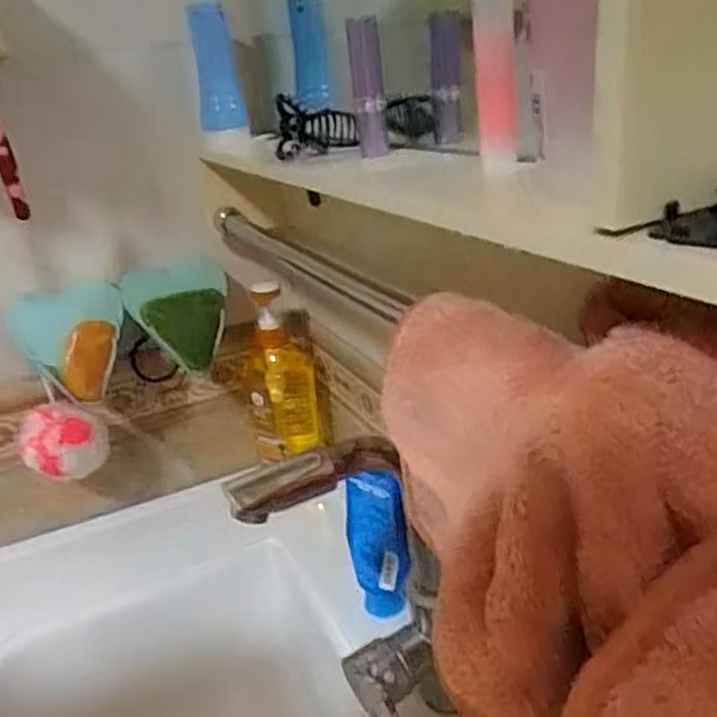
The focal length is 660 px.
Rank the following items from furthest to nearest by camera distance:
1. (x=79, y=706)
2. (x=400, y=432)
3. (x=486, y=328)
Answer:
1. (x=79, y=706)
2. (x=400, y=432)
3. (x=486, y=328)

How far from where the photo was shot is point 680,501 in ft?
0.642

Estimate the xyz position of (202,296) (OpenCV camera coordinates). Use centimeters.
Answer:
(-16.1, -6.4, 68.2)

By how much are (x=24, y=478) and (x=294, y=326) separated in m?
0.346

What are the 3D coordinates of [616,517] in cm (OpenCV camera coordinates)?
(8.0, 4.9, 20.5)

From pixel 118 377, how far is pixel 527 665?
62.3 cm

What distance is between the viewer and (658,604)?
19.1 cm

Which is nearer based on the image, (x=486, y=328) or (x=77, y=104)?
(x=486, y=328)

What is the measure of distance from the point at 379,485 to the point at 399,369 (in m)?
0.248

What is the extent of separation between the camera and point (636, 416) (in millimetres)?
207

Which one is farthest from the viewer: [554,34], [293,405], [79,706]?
[293,405]

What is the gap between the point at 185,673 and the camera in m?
0.665

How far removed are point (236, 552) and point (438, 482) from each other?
1.510ft

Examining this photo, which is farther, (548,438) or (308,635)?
(308,635)

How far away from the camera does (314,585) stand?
0.702m

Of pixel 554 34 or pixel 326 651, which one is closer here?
pixel 554 34

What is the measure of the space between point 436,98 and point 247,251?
0.353 metres

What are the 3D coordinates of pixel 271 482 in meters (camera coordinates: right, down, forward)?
(-0.052, 0.074, 0.392)

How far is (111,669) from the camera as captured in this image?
2.153 ft

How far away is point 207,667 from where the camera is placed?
668 mm

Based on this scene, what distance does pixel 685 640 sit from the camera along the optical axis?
0.614 feet

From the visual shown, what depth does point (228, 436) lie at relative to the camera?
82.8 cm
